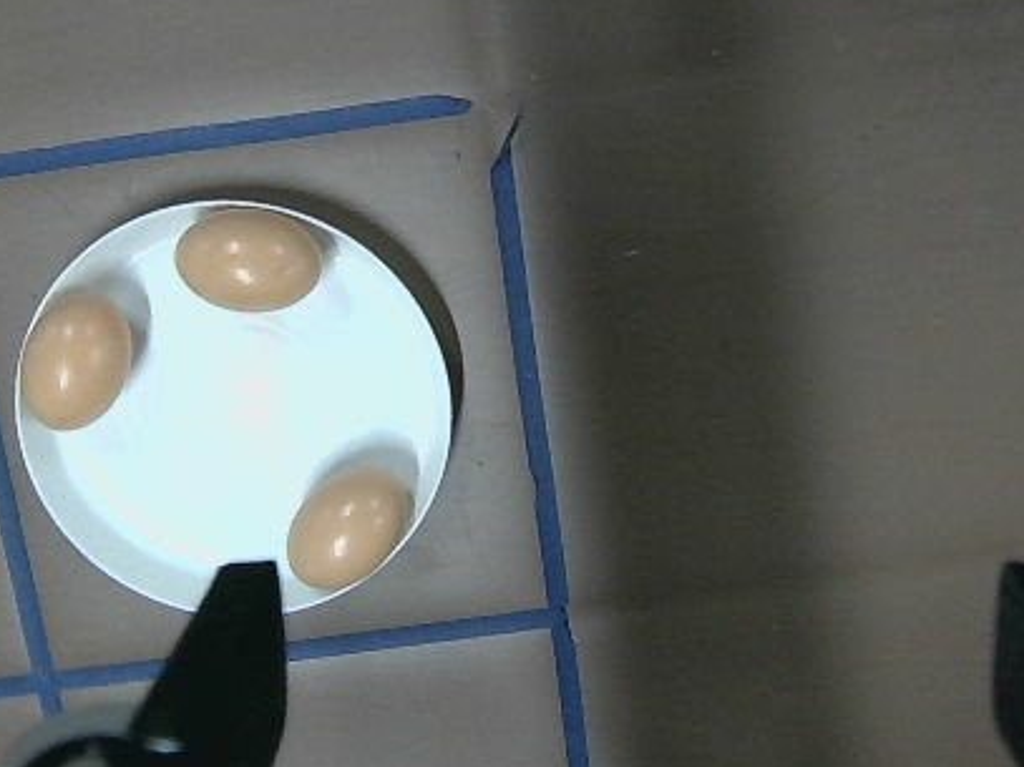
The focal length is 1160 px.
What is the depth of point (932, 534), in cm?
51.9
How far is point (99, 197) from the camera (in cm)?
49.4
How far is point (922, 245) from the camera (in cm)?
49.5
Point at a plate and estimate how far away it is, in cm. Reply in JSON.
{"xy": [225, 426], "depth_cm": 50.6}
